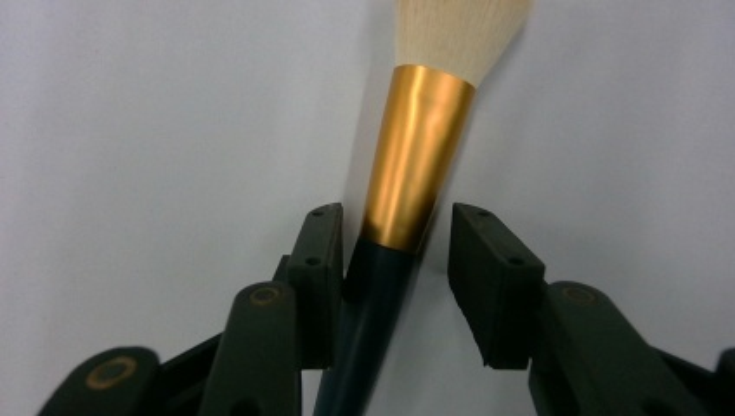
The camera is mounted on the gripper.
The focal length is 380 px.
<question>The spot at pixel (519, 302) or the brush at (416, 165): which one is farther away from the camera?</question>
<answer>the brush at (416, 165)</answer>
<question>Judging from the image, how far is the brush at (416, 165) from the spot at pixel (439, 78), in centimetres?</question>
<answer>2.3 centimetres</answer>
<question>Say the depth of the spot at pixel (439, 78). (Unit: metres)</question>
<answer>0.096 metres</answer>
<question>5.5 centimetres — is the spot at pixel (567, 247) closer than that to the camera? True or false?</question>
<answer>false</answer>
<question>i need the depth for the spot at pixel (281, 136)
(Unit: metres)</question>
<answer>0.117 metres</answer>
